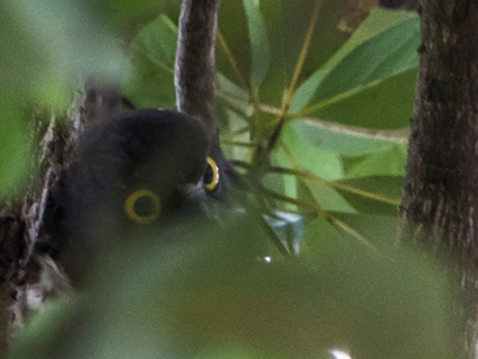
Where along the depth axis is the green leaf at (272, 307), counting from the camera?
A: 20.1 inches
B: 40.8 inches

A

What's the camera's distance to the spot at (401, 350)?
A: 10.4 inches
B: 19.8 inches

B

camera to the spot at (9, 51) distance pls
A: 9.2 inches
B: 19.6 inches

B

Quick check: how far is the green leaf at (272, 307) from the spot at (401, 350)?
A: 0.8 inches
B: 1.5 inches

B

